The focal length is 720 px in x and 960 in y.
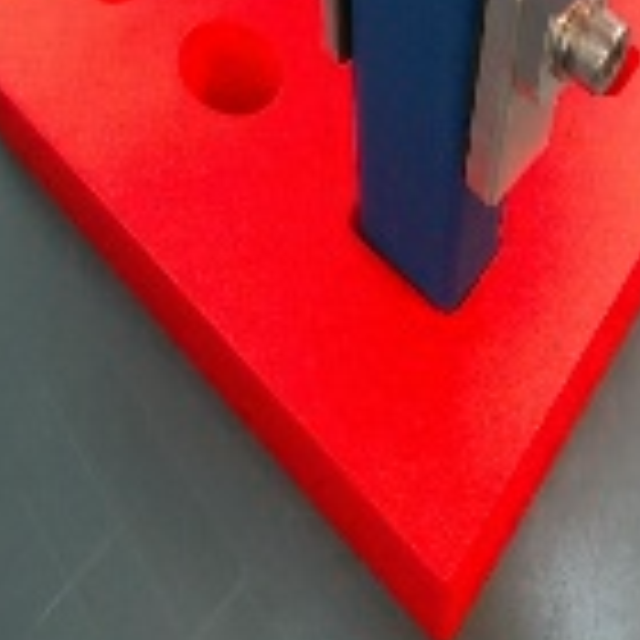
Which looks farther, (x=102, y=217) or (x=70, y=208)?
(x=70, y=208)

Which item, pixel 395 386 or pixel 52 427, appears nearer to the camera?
pixel 395 386

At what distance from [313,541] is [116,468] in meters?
0.063

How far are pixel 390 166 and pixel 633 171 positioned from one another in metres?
0.077

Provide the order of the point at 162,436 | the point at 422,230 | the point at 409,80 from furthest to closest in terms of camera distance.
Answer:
the point at 162,436
the point at 422,230
the point at 409,80

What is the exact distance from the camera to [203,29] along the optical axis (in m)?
0.227

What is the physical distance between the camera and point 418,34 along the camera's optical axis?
12.8 cm

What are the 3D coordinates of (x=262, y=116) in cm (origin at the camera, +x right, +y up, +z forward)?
(-1.6, 4.5, 20.8)

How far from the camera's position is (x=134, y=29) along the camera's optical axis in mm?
228

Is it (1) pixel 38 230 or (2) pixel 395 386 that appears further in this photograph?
(1) pixel 38 230

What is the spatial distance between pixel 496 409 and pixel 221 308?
71 millimetres

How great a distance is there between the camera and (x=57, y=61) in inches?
8.91

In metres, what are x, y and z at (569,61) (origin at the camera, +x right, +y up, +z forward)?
(0.040, 0.031, 0.109)

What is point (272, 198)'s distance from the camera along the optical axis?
0.198 metres

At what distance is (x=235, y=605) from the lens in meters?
0.204

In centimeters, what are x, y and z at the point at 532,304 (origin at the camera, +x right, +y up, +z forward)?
(5.4, 0.3, 17.7)

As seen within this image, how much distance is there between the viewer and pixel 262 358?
0.585ft

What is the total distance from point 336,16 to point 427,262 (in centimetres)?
4.9

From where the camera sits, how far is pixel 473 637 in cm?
19.2

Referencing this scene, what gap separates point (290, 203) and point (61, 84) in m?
0.081

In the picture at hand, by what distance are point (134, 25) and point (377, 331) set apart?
4.50 inches

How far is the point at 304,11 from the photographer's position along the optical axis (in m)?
0.222

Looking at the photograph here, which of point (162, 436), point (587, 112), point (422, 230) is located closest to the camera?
point (422, 230)
